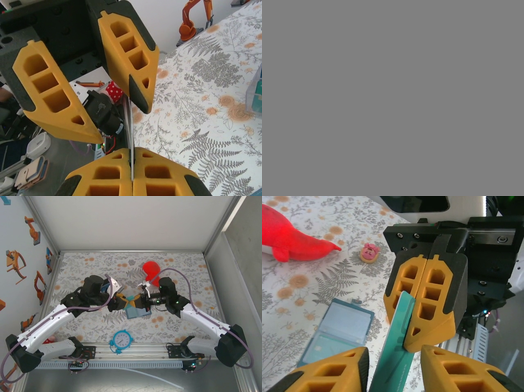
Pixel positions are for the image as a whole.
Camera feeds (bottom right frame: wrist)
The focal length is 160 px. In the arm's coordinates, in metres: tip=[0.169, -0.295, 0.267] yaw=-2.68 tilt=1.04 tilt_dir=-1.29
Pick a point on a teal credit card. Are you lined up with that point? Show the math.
Teal credit card: at (397, 335)
Spot straight below the gripper: (393, 355)
Gap right in the picture ≈ 0.002 m
Gap up in the picture ≈ 0.011 m
Picture right, in the arm's axes = (cos(yaw), sin(yaw)) = (cos(-2.68), sin(-2.68)) = (-0.895, -0.445)
Picture up, in the arm's axes = (-sin(yaw), cos(yaw)) = (0.445, -0.895)
Move = gap right · picture right + gap up · picture up = 0.002 · (-0.895, -0.445) + 0.011 · (0.445, -0.895) = (0.003, -0.011) m
New position = tip + move = (0.169, -0.295) + (0.003, -0.011) = (0.172, -0.306) m
Length of the move = √(0.003² + (-0.011)²) = 0.011 m
Lined up (within 0.02 m)? 0.011 < 0.02, so yes
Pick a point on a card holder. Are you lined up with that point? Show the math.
Card holder: at (339, 327)
Spot straight below the gripper: (393, 355)
Gap right in the picture ≈ -0.045 m
Gap up in the picture ≈ 0.106 m
Picture right, in the arm's axes = (cos(yaw), sin(yaw)) = (cos(-2.68), sin(-2.68)) = (-0.895, -0.445)
Picture up, in the arm's axes = (-sin(yaw), cos(yaw)) = (0.445, -0.895)
Move = gap right · picture right + gap up · picture up = -0.045 · (-0.895, -0.445) + 0.106 · (0.445, -0.895) = (0.087, -0.075) m
New position = tip + move = (0.169, -0.295) + (0.087, -0.075) = (0.256, -0.370) m
Length of the move = √(0.087² + (-0.075)²) = 0.115 m
Lined up (within 0.02 m)? 0.115 ≥ 0.02, so no
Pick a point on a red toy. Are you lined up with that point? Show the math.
Red toy: at (291, 235)
Spot straight below the gripper: (393, 355)
Gap right in the picture ≈ -0.183 m
Gap up in the picture ≈ 0.285 m
Picture right, in the arm's axes = (cos(yaw), sin(yaw)) = (cos(-2.68), sin(-2.68)) = (-0.895, -0.445)
Picture up, in the arm's axes = (-sin(yaw), cos(yaw)) = (0.445, -0.895)
Move = gap right · picture right + gap up · picture up = -0.183 · (-0.895, -0.445) + 0.285 · (0.445, -0.895) = (0.291, -0.174) m
New position = tip + move = (0.169, -0.295) + (0.291, -0.174) = (0.460, -0.469) m
Length of the move = √(0.291² + (-0.174)²) = 0.339 m
Lined up (within 0.02 m)? 0.339 ≥ 0.02, so no
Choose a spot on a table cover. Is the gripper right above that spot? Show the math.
Table cover: at (323, 283)
Spot straight below the gripper: (393, 355)
Gap right in the picture ≈ -0.102 m
Gap up in the picture ≈ 0.215 m
Picture right, in the arm's axes = (cos(yaw), sin(yaw)) = (cos(-2.68), sin(-2.68)) = (-0.895, -0.445)
Picture up, in the arm's axes = (-sin(yaw), cos(yaw)) = (0.445, -0.895)
Move = gap right · picture right + gap up · picture up = -0.102 · (-0.895, -0.445) + 0.215 · (0.445, -0.895) = (0.187, -0.147) m
New position = tip + move = (0.169, -0.295) + (0.187, -0.147) = (0.356, -0.442) m
Length of the move = √(0.187² + (-0.147)²) = 0.238 m
Lined up (within 0.02 m)? 0.238 ≥ 0.02, so no
